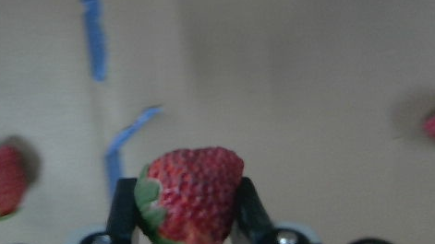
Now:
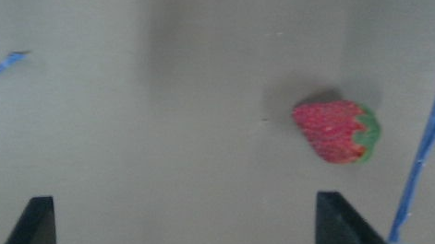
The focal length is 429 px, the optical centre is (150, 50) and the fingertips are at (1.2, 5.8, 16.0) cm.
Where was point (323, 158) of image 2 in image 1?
out of view
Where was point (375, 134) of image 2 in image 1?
out of view
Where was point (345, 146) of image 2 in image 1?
out of view
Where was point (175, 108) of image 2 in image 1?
[303, 139]
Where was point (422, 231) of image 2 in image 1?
out of view
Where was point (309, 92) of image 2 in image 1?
out of view
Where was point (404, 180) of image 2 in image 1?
out of view
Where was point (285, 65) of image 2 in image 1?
[405, 81]
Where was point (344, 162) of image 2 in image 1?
out of view
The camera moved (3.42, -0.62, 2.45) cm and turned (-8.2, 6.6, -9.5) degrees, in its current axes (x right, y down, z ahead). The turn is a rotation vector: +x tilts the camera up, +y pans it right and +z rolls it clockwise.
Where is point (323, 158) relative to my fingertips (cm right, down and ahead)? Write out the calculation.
Match in image 1: out of view, so can't triangulate
Estimated depth ≈ 20.7 cm
Right of the camera = (x - centre x) * depth / focal length = (323 - 150) * 20.7 / 429 = 8.3 cm
Down from the camera = (y - centre y) * depth / focal length = (158 - 50) * 20.7 / 429 = 5.2 cm
Offset = (right, down, depth) - fingertips = (8.3, 5.2, 20.7) - (1.2, 5.8, 16.0) = (7.1, -0.6, 4.7) cm
Between the fingers? no
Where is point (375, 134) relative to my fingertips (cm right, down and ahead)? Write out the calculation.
Match in image 1: out of view, so can't triangulate
Estimated depth ≈ 19.6 cm
Right of the camera = (x - centre x) * depth / focal length = (375 - 150) * 19.6 / 429 = 10.3 cm
Down from the camera = (y - centre y) * depth / focal length = (134 - 50) * 19.6 / 429 = 3.8 cm
Offset = (right, down, depth) - fingertips = (10.3, 3.8, 19.6) - (1.2, 5.8, 16.0) = (9.1, -2.0, 3.6) cm
Between the fingers? no
